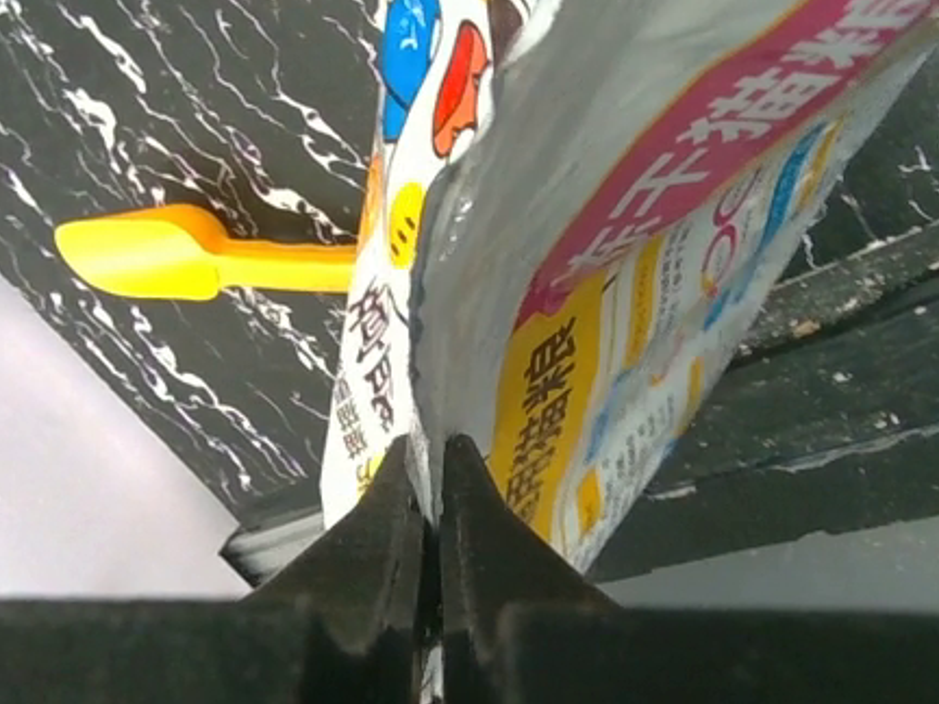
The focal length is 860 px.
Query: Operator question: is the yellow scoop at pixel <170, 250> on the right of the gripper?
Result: no
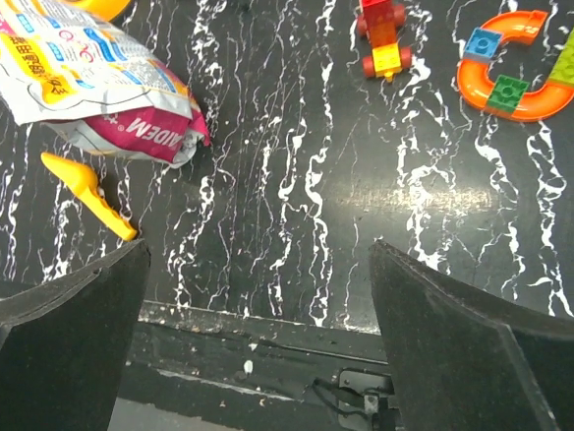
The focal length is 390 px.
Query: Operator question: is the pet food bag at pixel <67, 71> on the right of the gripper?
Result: no
